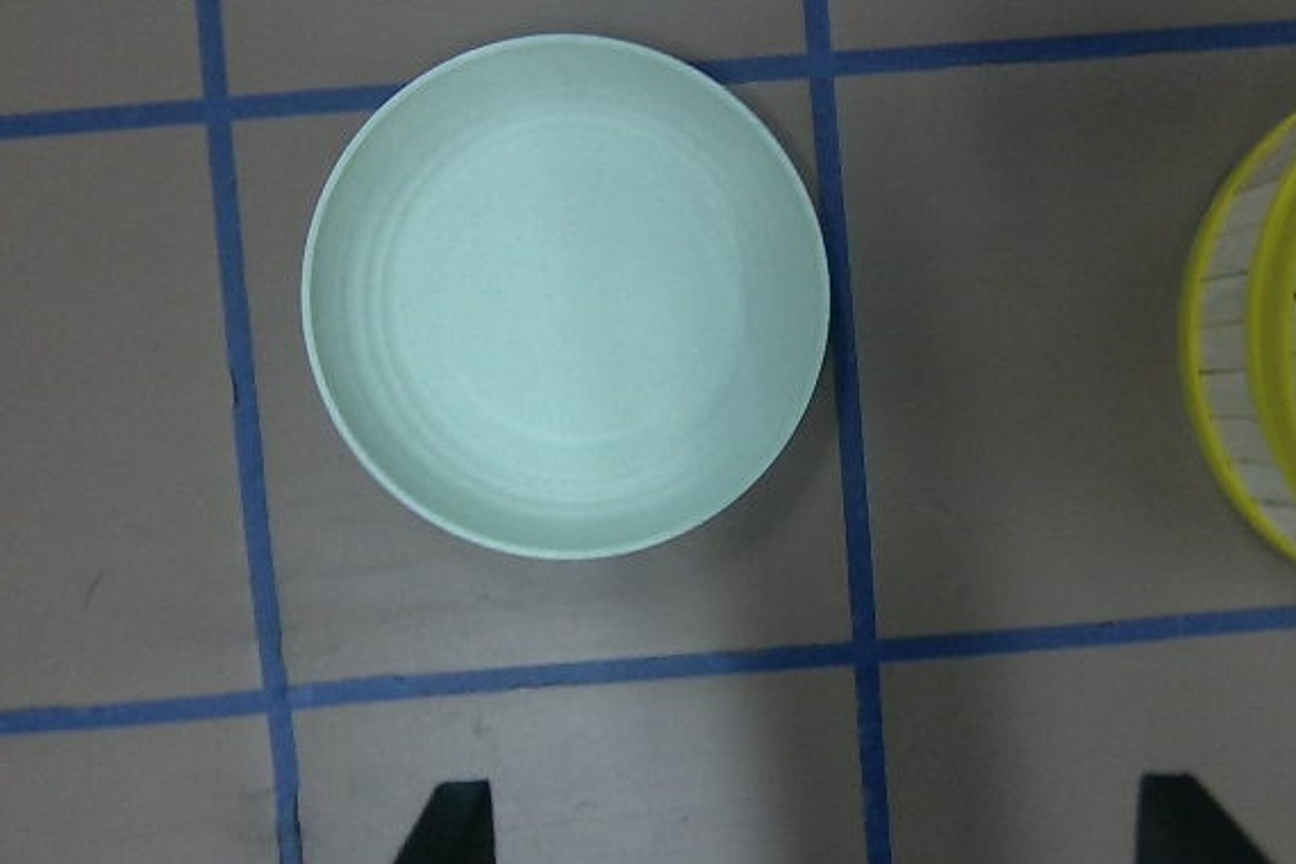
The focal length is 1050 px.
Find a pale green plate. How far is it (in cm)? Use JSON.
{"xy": [567, 267], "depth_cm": 42.1}
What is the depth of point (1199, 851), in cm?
12.8
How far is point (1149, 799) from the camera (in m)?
0.14
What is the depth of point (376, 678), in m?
0.43
